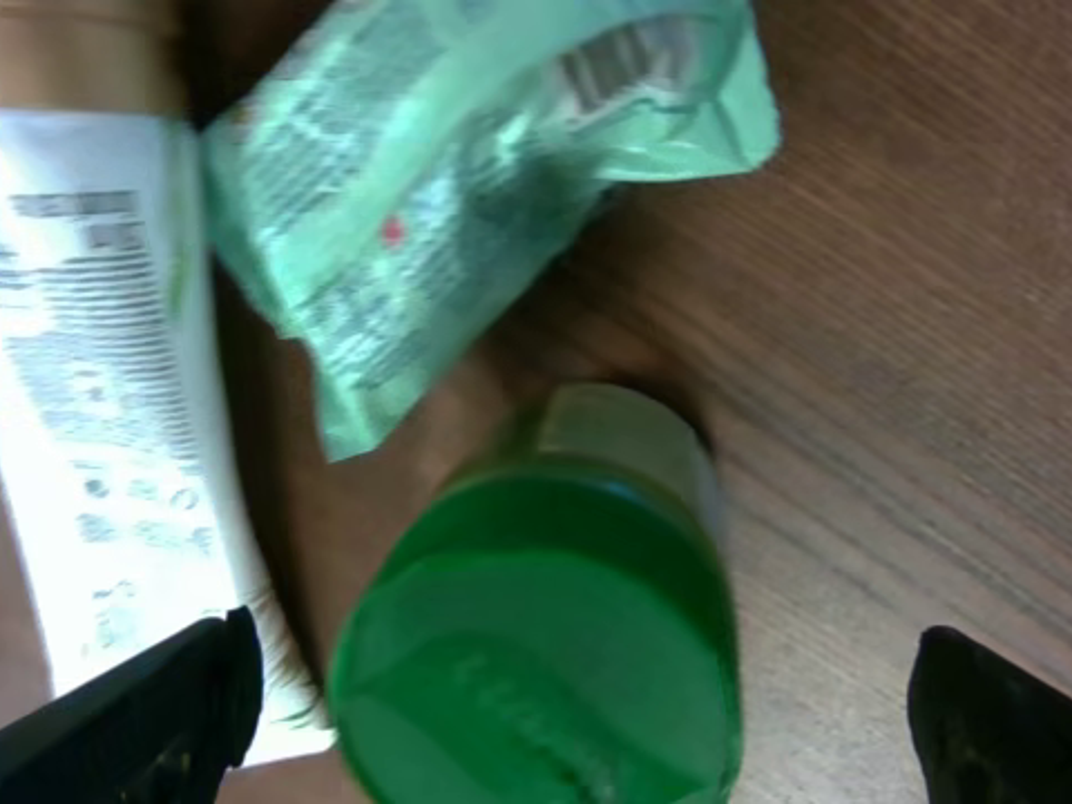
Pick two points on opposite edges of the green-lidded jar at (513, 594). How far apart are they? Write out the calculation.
Actual size ≈ 5.5 cm
Edges: (367, 594), (729, 594)
Apparent size = 729 − 367 = 362 px
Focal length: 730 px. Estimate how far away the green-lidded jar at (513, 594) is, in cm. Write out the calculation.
Distance from the camera = focal length × actual size ÷ apparent size = 730 × 5.5 ÷ 362 = 11.1 cm
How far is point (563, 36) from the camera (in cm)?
12.1
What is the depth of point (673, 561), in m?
0.11
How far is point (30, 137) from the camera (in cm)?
13.6
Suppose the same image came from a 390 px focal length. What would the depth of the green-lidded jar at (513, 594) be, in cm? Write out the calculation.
Distance from the camera = focal length × actual size ÷ apparent size = 390 × 5.5 ÷ 362 = 5.9 cm
